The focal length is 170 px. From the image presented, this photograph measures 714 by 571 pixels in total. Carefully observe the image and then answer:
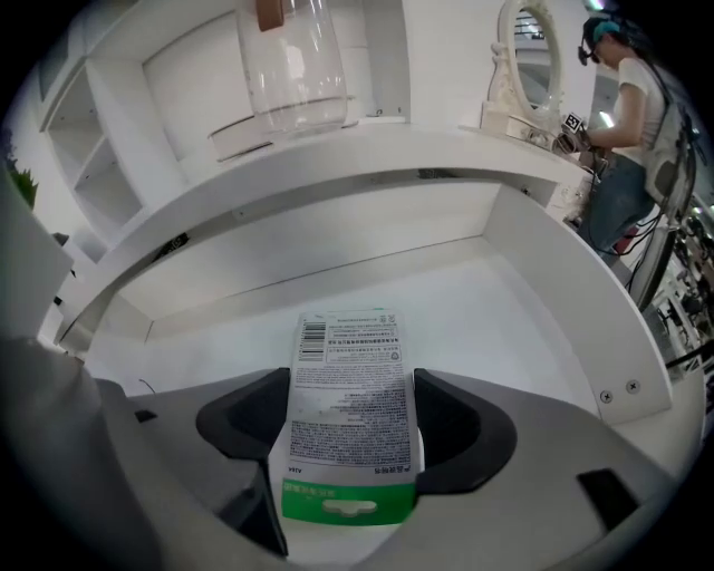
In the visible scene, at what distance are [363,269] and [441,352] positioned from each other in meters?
0.119

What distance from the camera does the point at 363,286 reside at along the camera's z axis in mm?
181

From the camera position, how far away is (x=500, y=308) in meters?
0.148

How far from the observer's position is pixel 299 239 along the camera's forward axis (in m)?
0.153

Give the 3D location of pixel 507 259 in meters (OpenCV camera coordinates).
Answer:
(0.192, -0.035, 0.172)

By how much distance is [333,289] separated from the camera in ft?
0.596

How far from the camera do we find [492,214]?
17.5 centimetres

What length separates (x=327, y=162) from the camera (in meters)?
0.091

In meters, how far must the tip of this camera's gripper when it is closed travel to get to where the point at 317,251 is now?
0.115

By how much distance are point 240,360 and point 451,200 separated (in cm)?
27.1

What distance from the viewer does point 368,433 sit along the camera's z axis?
69 millimetres

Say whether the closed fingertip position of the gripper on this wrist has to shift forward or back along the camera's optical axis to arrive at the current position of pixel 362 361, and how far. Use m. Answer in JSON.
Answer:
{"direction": "back", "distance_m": 0.021}

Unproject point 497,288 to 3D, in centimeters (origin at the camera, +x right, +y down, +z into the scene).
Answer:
(16.2, 0.2, 16.2)

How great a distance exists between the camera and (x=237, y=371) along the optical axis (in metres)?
0.131

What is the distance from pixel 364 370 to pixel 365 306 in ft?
0.283

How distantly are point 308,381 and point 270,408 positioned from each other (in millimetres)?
23

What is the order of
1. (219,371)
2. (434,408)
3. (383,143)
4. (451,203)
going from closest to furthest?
(434,408) < (383,143) < (219,371) < (451,203)

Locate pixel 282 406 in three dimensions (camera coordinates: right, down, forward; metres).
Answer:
(-0.038, 0.063, 0.074)

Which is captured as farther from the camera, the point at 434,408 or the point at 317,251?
the point at 317,251

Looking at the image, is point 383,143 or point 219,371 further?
point 219,371

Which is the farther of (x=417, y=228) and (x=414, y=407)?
(x=417, y=228)

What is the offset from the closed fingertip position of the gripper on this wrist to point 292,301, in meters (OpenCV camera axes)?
(-0.061, -0.037, 0.068)

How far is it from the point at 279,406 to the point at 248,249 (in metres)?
0.135

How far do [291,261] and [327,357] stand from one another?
0.119 metres

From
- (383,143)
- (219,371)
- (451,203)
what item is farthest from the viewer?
(451,203)

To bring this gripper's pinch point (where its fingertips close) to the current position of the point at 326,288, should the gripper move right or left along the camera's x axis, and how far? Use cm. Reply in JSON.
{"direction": "left", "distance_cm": 2.5}

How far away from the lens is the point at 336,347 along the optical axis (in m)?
0.090
